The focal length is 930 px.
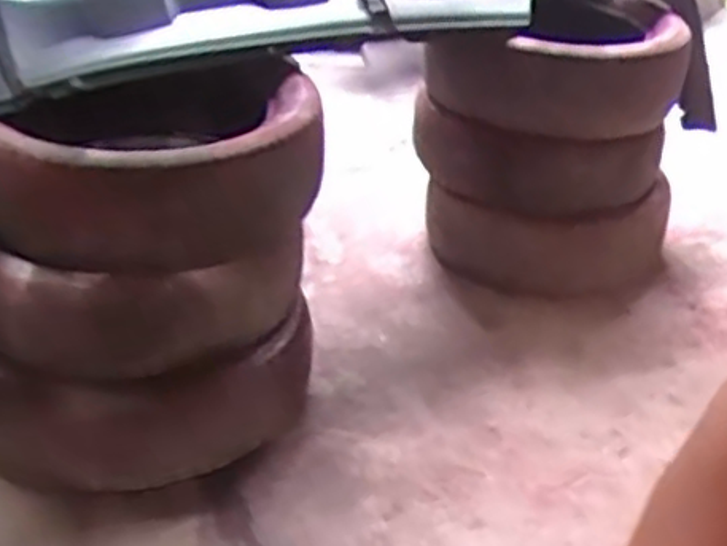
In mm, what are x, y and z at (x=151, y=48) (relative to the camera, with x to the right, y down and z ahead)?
(-317, -337, 1446)

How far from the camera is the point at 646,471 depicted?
4.912 feet

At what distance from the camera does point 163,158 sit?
126.0cm

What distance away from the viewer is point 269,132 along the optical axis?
52.78 inches

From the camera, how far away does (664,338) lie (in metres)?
1.737

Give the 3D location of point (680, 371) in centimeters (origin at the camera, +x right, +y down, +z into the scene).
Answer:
(59.0, 18.3, 168.0)

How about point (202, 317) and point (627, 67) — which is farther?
point (627, 67)

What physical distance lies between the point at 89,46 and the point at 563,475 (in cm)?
98.4

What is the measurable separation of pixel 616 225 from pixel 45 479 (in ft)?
3.711

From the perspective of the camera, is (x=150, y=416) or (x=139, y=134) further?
(x=139, y=134)

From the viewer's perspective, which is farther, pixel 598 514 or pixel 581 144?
pixel 581 144

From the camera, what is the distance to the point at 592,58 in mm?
1682

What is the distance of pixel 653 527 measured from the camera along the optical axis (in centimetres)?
32.7

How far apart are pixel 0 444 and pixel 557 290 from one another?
3.344 ft

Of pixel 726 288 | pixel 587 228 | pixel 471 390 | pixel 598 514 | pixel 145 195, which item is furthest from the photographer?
pixel 726 288

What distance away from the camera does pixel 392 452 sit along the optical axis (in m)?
1.513

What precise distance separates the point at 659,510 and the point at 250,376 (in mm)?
1188

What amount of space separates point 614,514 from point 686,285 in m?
0.679

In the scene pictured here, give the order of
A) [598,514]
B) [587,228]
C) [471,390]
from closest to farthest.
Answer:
[598,514]
[471,390]
[587,228]

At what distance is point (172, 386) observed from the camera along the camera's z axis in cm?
139.2

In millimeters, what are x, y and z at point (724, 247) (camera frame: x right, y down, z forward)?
(834, -59, 2089)

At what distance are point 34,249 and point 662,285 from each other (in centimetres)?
120.9

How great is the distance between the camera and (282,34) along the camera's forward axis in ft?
5.203
